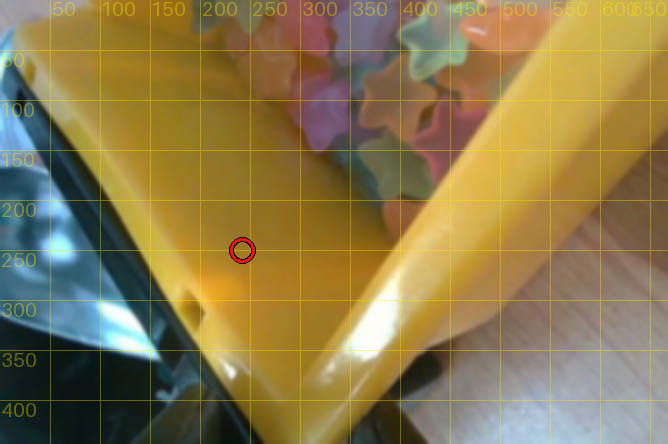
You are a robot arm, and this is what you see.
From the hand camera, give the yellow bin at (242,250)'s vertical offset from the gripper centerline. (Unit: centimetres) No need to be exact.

up 2 centimeters

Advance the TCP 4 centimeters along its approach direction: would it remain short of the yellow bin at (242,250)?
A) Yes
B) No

B)

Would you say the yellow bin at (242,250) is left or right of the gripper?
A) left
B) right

A)

